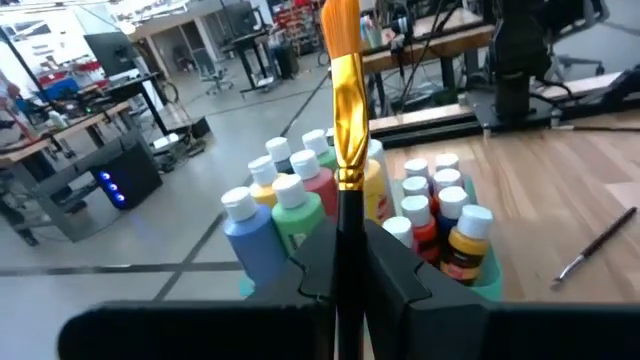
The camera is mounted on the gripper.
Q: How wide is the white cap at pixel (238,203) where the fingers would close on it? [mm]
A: 25 millimeters
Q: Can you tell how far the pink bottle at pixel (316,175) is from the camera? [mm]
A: 338 millimeters
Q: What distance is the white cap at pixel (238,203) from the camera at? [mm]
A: 293 millimeters
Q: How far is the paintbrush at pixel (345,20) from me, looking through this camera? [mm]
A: 87 millimeters
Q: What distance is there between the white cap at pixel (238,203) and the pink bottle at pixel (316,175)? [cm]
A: 8.7 centimeters
